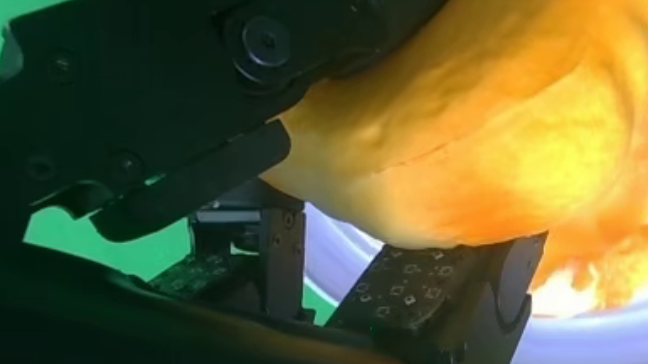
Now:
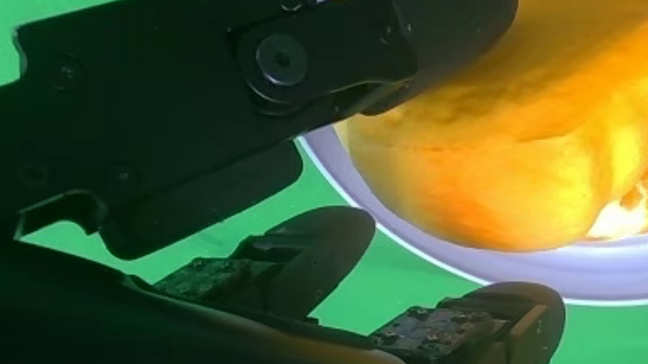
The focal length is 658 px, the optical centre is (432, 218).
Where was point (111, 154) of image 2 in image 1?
on the gripper
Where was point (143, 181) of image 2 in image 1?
on the gripper
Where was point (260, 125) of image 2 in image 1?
on the gripper
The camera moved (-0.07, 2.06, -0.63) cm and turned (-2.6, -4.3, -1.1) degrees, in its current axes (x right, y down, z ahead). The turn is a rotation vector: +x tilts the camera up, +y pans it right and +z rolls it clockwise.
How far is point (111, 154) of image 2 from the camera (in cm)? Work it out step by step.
In image 1: it moves with the camera, so can't triangulate
Depth ≈ 6.9 cm
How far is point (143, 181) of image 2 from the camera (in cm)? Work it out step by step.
In image 1: it moves with the camera, so can't triangulate
Depth ≈ 7.1 cm
